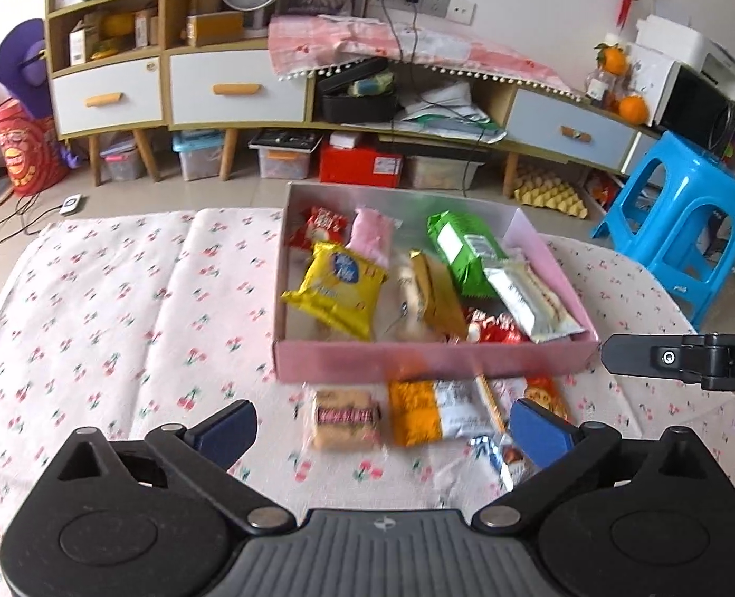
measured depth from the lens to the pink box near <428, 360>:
25.7 cm
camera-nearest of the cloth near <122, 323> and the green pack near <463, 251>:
The cloth
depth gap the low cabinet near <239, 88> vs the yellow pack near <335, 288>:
58.2 cm
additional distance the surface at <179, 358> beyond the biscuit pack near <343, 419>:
3.5 cm
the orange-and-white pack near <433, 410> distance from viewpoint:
24.8 cm
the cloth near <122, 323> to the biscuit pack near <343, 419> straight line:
19.8 cm
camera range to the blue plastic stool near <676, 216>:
73.6 cm
